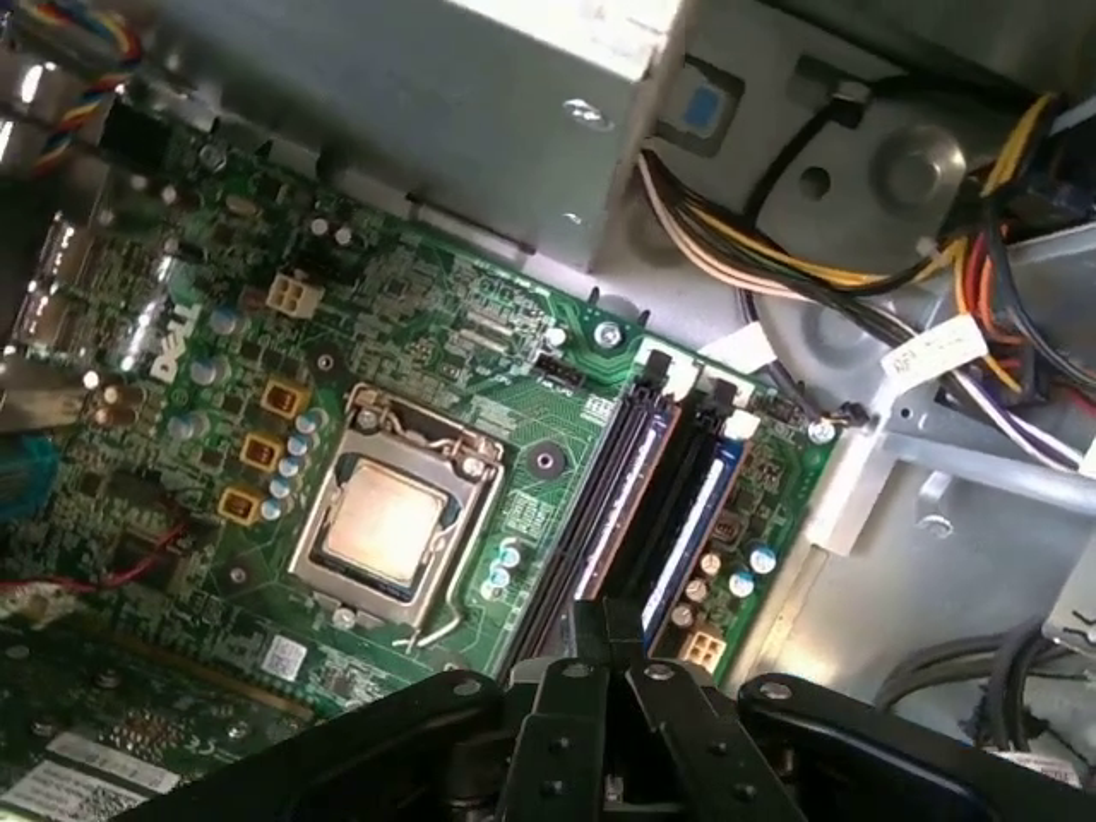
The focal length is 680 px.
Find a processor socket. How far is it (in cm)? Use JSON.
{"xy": [413, 480], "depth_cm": 21.0}
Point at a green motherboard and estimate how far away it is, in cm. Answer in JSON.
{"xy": [252, 315], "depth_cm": 21.0}
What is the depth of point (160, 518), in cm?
21.7
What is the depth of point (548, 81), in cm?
7.4
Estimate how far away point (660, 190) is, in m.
0.191
